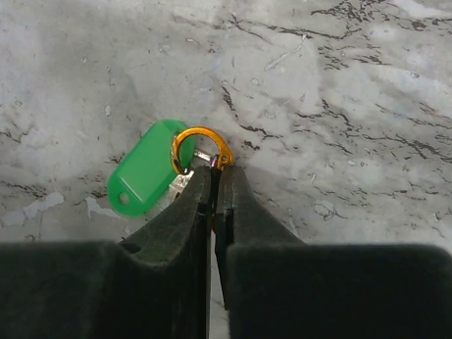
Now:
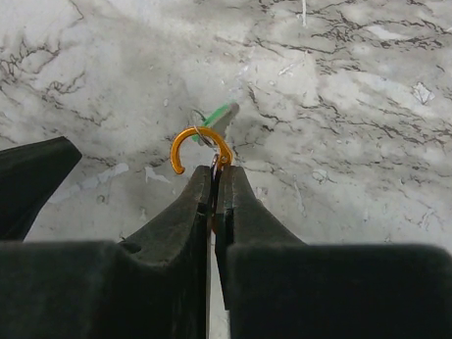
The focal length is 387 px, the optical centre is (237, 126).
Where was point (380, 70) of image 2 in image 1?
[411, 62]
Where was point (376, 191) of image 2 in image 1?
[401, 229]
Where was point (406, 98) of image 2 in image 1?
[446, 102]
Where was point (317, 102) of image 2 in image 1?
[320, 109]
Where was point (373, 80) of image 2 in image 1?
[399, 77]
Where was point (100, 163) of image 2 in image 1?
[25, 192]
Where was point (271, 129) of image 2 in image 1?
[256, 147]
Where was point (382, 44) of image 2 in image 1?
[414, 25]
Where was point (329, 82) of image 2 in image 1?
[338, 80]
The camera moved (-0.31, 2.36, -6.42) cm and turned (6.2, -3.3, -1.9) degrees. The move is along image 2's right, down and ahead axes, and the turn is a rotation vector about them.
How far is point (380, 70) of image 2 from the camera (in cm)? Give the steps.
In image 1: (411, 62)
Lens distortion: small
With the camera's turn undone = (411, 62) rotated by (-6.2, 3.3, 1.9) degrees = (438, 109)
Disparity in x = 438 − 380 = 58 px
Pixels from centre = 438 − 237 = 201 px
Depth = (focal length × move right − pixels from centre × move ahead) ÷ disparity = (387 × (-0.31) − 201 × (-6.42)) ÷ 58 = (-119.97 − (-1290.42)) ÷ 58 = 1170.45 ÷ 58 = 20.2 cm
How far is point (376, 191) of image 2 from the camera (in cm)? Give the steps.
In image 1: (401, 229)
Lens distortion: small
With the camera's turn undone = (401, 229) rotated by (-6.2, 3.3, 1.9) degrees = (430, 285)
Disparity in y = 285 − 191 = 94 px
Pixels from centre = 285 − 126 = 159 px
Depth = (focal length × move down − pixels from centre × move ahead) ÷ disparity = (387 × 2.36 − 159 × (-6.42)) ÷ 94 = (913.32 − (-1020.78)) ÷ 94 = 1934.1 ÷ 94 = 20.6 cm
